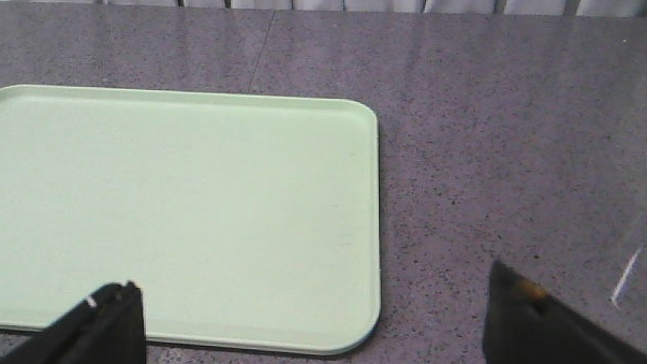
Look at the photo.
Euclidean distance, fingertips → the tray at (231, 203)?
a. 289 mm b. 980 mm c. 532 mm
a
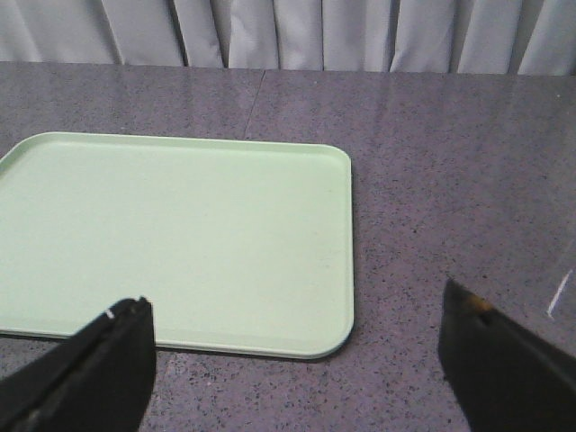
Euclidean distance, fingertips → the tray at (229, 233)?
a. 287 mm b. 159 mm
a
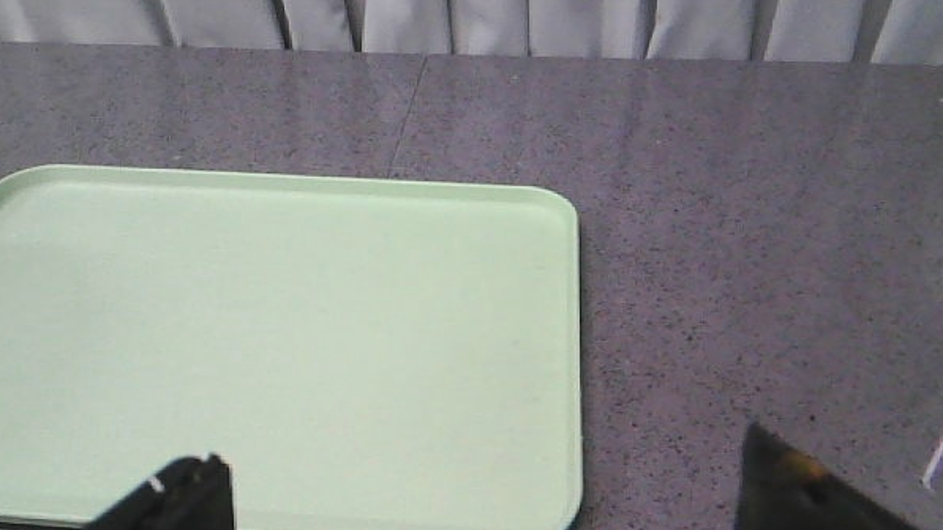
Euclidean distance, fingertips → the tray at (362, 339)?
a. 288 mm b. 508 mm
a
